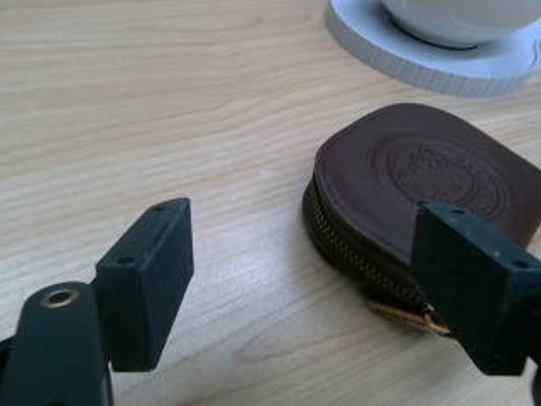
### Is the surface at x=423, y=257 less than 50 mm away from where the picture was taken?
No

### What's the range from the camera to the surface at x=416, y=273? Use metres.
Around 0.096 m

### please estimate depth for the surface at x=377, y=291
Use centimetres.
Around 14.7 cm

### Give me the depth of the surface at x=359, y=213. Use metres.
Around 0.131 m

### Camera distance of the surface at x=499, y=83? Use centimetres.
Around 25.3 cm

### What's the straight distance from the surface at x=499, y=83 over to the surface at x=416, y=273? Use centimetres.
Around 22.2 cm

